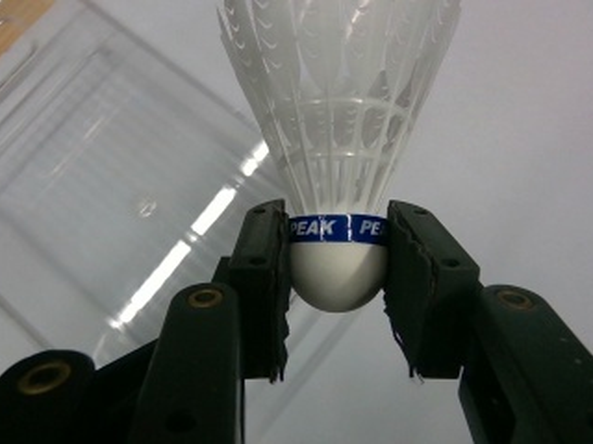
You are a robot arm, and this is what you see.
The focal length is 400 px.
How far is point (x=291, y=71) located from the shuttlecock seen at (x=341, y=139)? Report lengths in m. I'd say 0.017 m.
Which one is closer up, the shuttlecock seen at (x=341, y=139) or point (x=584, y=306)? Pretty sure it's the shuttlecock seen at (x=341, y=139).
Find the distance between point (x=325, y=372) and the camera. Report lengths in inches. It's 10.2 in away.
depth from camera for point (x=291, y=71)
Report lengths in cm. 8.3 cm from the camera.
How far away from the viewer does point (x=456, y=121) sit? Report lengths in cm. Approximately 28.8 cm.
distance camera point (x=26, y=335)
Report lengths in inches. That's 11.0 in.
